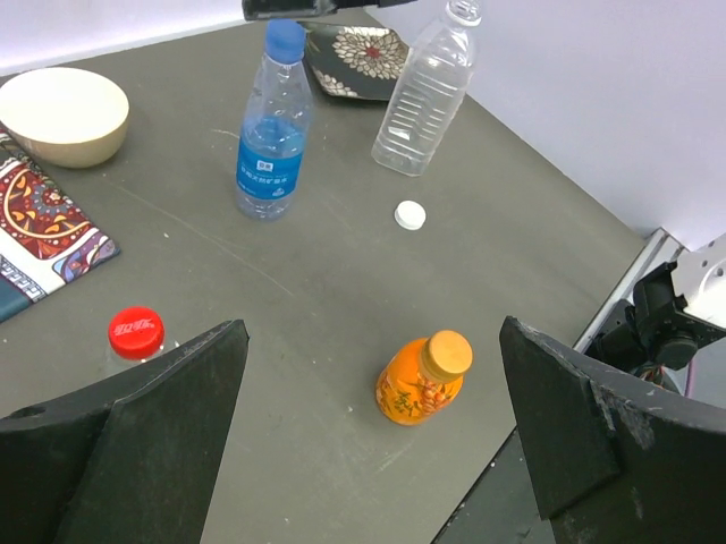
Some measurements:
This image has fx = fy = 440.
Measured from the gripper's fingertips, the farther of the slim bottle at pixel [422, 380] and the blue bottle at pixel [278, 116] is the blue bottle.
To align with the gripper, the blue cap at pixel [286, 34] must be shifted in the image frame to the right.
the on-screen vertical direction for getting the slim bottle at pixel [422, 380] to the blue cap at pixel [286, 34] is up
